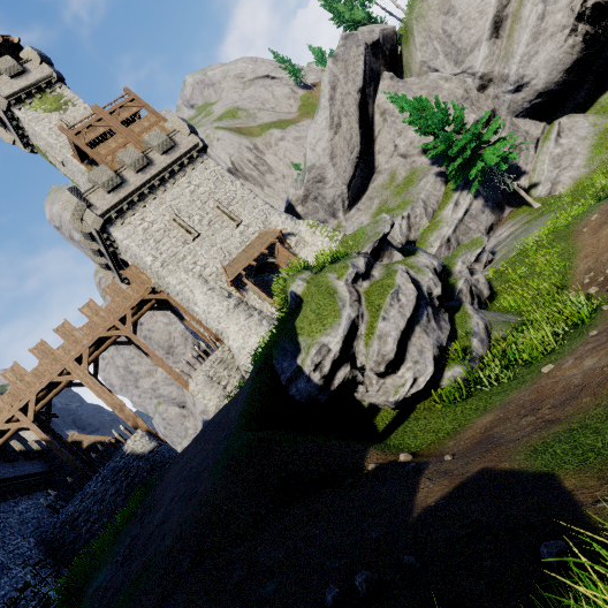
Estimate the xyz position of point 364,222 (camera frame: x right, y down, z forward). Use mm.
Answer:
(5411, -7419, 33866)

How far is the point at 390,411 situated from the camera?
1147 centimetres

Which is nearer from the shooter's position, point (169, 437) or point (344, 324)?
point (344, 324)

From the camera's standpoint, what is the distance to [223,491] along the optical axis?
8923 mm

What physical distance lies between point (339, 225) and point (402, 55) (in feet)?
63.2

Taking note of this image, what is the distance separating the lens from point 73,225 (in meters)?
26.1

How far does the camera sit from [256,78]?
70994 mm

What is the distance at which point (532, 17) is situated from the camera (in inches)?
1106

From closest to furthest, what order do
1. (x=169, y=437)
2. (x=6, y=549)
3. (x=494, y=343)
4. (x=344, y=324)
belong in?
(x=344, y=324)
(x=494, y=343)
(x=6, y=549)
(x=169, y=437)

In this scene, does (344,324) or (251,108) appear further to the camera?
(251,108)

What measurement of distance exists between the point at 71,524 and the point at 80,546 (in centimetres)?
126

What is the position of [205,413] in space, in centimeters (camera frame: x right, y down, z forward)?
(-1536, 1698, 5633)

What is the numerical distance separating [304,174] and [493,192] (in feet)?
55.4

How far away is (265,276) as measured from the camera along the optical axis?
112 ft

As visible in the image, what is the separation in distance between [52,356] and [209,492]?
20545mm

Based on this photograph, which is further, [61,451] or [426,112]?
[426,112]

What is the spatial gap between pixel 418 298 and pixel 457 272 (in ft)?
24.7

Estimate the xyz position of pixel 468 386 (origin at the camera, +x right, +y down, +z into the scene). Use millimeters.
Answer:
(4716, 2370, 10985)

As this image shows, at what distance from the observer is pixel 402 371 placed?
35.7 ft

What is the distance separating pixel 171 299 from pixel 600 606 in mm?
27748

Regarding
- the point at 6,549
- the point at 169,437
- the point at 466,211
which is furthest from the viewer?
the point at 169,437

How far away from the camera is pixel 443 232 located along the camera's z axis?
28.9 m

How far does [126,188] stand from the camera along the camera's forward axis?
83.7ft
